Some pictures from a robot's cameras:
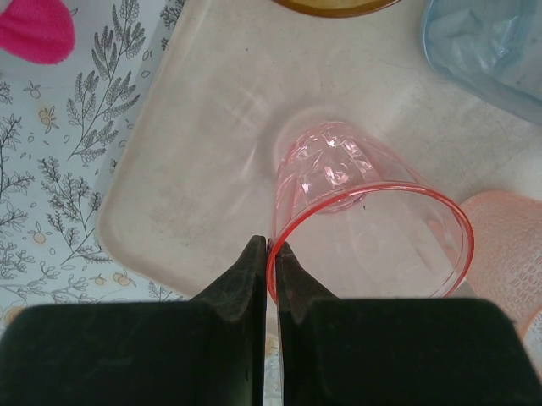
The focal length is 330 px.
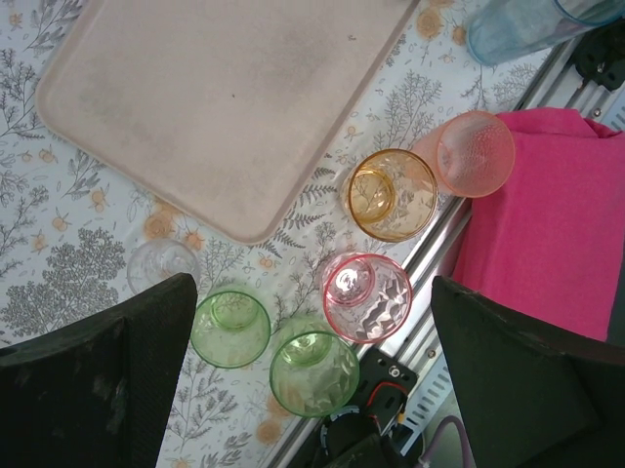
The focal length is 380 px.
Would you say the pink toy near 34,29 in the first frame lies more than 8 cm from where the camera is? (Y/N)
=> Y
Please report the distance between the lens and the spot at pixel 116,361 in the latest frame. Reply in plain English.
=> The z-distance from the camera to the spot at pixel 116,361 in the latest frame is 9.0 cm.
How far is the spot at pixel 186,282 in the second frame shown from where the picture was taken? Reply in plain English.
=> From the lens, the spot at pixel 186,282 in the second frame shown is about 13.8 cm away.
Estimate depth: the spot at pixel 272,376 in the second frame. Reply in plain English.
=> From where the picture was taken, the spot at pixel 272,376 in the second frame is about 34.5 cm away.
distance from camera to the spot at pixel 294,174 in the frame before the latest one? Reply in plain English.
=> Measured from the camera, the spot at pixel 294,174 in the frame before the latest one is 21.5 cm away.
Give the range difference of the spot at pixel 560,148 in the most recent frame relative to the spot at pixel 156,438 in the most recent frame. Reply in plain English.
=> Subtracting the depth of the spot at pixel 156,438 in the most recent frame from that of the spot at pixel 560,148 in the most recent frame gives 28.5 cm.
